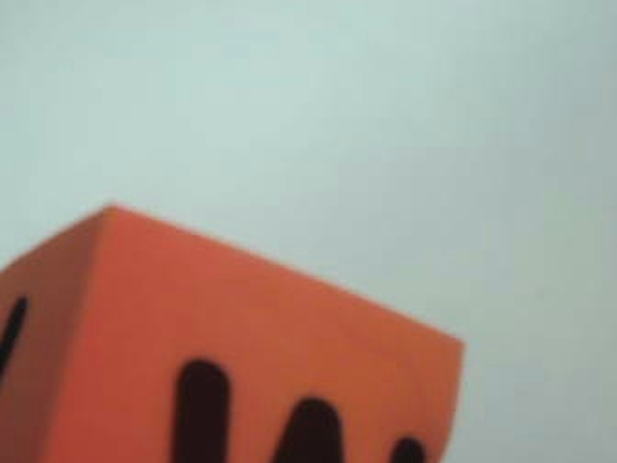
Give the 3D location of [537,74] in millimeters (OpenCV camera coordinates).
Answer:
(85, -59, 317)

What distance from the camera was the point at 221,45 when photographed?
0.27m

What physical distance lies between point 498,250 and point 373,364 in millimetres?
180

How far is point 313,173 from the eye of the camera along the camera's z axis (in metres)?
0.26

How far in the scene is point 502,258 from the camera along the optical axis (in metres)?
0.27

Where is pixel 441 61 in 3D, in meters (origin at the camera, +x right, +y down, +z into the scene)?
(0.047, -0.061, 0.302)

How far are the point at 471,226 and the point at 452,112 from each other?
44 millimetres

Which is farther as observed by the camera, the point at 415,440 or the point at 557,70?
the point at 557,70

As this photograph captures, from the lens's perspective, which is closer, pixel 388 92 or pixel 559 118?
pixel 388 92

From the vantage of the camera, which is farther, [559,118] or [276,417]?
[559,118]

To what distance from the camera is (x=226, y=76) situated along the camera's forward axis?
0.26 metres

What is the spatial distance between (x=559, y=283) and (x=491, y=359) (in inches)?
1.59

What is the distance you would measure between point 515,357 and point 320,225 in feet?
0.23

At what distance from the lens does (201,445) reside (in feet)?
0.28

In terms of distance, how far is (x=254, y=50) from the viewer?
0.27m

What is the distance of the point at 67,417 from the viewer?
0.261 ft

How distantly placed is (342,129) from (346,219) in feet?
0.11

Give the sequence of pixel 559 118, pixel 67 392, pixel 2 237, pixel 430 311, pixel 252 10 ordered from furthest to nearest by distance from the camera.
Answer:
pixel 559 118 → pixel 252 10 → pixel 430 311 → pixel 2 237 → pixel 67 392

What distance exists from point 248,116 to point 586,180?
0.12m

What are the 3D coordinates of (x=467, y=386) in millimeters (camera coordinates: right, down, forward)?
(45, 44, 244)

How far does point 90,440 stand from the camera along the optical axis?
80 mm

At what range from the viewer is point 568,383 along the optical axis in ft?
0.85

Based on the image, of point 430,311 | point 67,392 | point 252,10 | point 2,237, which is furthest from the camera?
point 252,10
